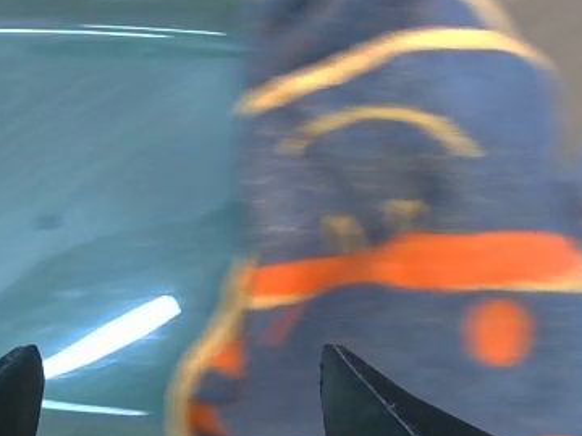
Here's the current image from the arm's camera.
**Question:** For this image, determine the depth of pixel (568, 398). Use a full sentence.
**Answer:** Pixel (568, 398) is at a depth of 20.1 cm.

**Question:** For this image, determine the depth of pixel (416, 346). Use a full sentence.
**Answer:** Pixel (416, 346) is at a depth of 20.1 cm.

**Question:** For this image, determine the depth of pixel (529, 196). Use a full sentence.
**Answer:** Pixel (529, 196) is at a depth of 20.1 cm.

**Question:** For this image, determine the depth of pixel (162, 317). Use a full sentence.
**Answer:** Pixel (162, 317) is at a depth of 30.1 cm.

**Question:** For this image, determine the depth of pixel (28, 91). Use a full sentence.
**Answer:** Pixel (28, 91) is at a depth of 30.9 cm.

